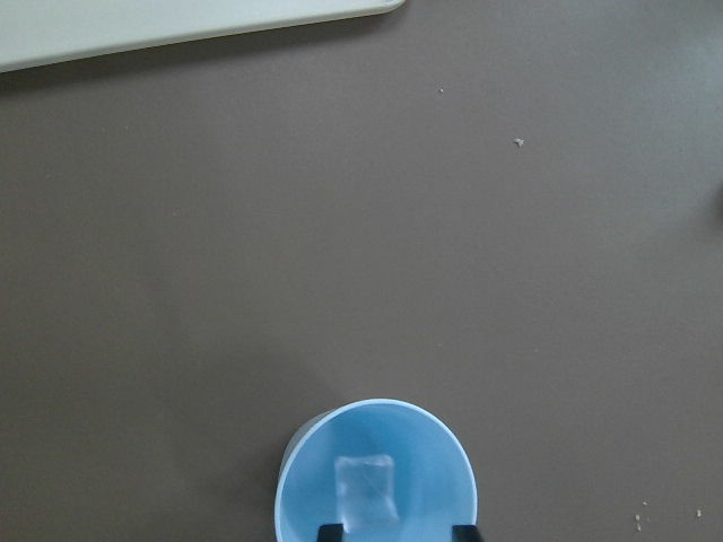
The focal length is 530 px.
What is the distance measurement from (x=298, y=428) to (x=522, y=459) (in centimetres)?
12.9

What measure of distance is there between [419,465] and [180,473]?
11.5cm

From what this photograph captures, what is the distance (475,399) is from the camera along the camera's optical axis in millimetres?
298

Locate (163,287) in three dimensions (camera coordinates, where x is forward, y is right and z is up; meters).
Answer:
(0.267, -0.101, -0.007)

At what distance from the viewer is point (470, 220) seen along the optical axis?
1.042ft

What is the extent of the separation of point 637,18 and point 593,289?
21.1 cm

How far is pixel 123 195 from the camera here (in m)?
0.271

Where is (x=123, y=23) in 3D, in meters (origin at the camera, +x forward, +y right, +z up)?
(0.283, -0.129, 0.136)

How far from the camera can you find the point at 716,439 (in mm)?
333

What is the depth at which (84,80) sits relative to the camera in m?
0.276

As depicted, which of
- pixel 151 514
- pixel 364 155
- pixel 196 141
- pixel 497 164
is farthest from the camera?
pixel 497 164

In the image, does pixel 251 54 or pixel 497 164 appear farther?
pixel 497 164

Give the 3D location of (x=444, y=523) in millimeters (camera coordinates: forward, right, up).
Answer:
(223, 35, -106)

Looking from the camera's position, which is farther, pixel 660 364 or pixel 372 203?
pixel 660 364

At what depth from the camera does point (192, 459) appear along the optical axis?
257 millimetres

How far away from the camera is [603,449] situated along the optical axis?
31.2cm

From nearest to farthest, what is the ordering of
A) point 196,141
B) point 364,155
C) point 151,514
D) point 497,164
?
point 151,514 → point 196,141 → point 364,155 → point 497,164

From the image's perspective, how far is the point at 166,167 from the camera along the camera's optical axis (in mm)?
279

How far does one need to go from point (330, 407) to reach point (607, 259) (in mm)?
201

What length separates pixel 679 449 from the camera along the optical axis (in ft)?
1.066

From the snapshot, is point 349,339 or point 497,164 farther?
point 497,164

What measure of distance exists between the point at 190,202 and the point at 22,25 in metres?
0.125

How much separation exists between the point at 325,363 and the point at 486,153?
16.4cm
